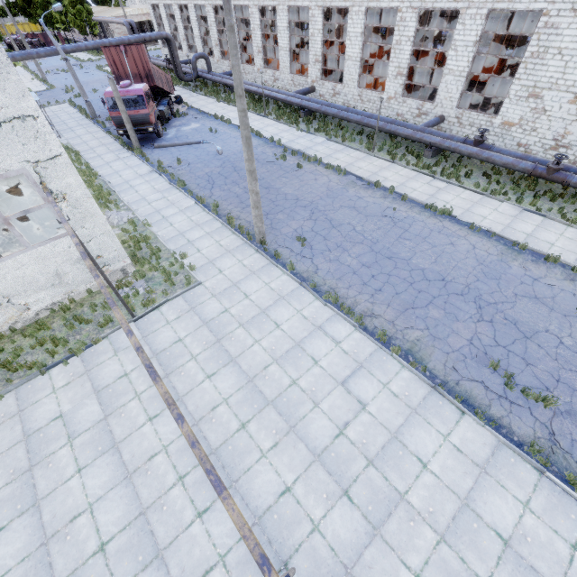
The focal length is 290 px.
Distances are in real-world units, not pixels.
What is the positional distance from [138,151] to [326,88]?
60.4 ft

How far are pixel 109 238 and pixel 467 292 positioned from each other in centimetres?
1445

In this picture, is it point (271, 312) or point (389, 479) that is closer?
point (389, 479)

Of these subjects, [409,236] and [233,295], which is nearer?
[233,295]

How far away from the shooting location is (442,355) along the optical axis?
9.61 metres

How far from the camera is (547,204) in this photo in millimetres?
15219

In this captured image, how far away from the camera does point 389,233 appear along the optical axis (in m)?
14.1

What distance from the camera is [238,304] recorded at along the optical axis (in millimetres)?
11539

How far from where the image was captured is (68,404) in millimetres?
9078

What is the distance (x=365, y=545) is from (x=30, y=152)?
45.9 feet

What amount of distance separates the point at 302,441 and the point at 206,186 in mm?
15883

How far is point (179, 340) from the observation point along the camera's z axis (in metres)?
10.5

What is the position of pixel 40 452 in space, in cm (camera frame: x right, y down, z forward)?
(-704, 463, 817)

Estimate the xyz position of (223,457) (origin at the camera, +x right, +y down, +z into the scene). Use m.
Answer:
(-1.78, 4.61, 7.86)

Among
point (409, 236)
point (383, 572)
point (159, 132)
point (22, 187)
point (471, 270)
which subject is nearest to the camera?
point (383, 572)

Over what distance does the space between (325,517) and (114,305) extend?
6.84 meters

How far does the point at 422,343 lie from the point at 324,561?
262 inches

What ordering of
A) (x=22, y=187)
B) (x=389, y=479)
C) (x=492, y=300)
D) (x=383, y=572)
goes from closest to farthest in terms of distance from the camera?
(x=383, y=572) < (x=389, y=479) < (x=492, y=300) < (x=22, y=187)

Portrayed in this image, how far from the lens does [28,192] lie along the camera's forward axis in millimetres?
18625

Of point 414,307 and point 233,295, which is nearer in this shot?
point 414,307

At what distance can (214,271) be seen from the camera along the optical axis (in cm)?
1289

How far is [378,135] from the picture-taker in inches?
887

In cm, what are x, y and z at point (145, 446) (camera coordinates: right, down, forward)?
(-403, 446, 814)
